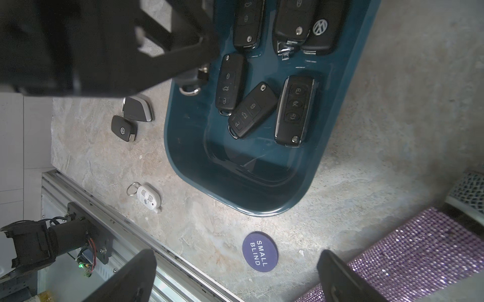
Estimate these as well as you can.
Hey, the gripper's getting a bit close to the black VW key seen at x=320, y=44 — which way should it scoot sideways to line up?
right
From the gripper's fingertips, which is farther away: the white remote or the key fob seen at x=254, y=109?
the white remote
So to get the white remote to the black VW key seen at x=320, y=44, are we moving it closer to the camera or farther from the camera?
closer
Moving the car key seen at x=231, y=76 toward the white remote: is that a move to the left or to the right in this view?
left
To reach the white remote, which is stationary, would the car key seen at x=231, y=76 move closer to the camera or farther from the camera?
farther
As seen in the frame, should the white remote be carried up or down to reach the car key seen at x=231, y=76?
up
